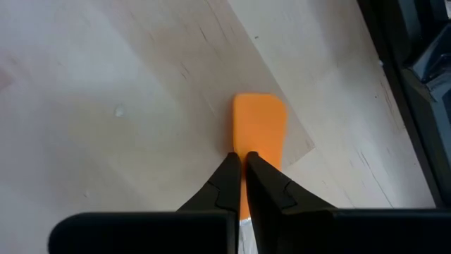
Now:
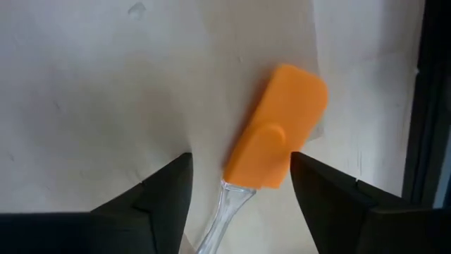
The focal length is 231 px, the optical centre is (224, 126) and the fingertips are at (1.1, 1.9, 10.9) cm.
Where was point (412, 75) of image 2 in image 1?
[378, 67]
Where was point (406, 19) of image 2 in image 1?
[349, 28]
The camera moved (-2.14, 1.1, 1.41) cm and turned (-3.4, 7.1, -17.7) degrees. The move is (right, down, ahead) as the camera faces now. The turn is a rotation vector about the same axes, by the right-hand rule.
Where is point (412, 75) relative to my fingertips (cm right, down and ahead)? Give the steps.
Same point in image 1: (378, 67)
Lens distortion: small
Corrected for the turn = (378, 67) rotated by (3.4, -7.1, 17.7) degrees = (353, 100)
Disparity in x = 353 - 412 = -59 px
Pixels from centre = 353 - 224 = 129 px
Depth = (focal length · move right - pixels from centre · move ahead) / disparity = (231 · (-2.14) - 129 · 1.41) / (-59) = (-494.34 - 181.89) / (-59) = -676.23 / (-59) = 11.5 cm
Right of the camera = (x - centre x) · depth / focal length = (412 - 224) · 11.5 / 231 = 9.4 cm
Down from the camera = (y - centre y) · depth / focal length = (75 - 126) · 11.5 / 231 = -2.5 cm
Offset = (right, down, depth) - fingertips = (9.4, -2.5, 11.5) - (1.1, 1.9, 10.9) = (8.3, -4.4, 0.6) cm
Is that point where the fingertips would close? no
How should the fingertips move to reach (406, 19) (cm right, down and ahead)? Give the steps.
Same point in image 1: (349, 28)
Lens distortion: small
Corrected for the turn = (349, 28) rotated by (3.4, -7.1, 17.7) degrees = (341, 56)
Disparity in x = 341 - 406 = -65 px
Pixels from centre = 341 - 224 = 117 px
Depth = (focal length · move right - pixels from centre · move ahead) / disparity = (231 · (-2.14) - 117 · 1.41) / (-65) = (-494.34 - 164.97) / (-65) = -659.31 / (-65) = 10.1 cm
Right of the camera = (x - centre x) · depth / focal length = (406 - 224) · 10.1 / 231 = 8.0 cm
Down from the camera = (y - centre y) · depth / focal length = (19 - 126) · 10.1 / 231 = -4.7 cm
Offset = (right, down, depth) - fingertips = (8.0, -4.7, 10.1) - (1.1, 1.9, 10.9) = (6.9, -6.6, -0.8) cm
Is that point where the fingertips would close? no
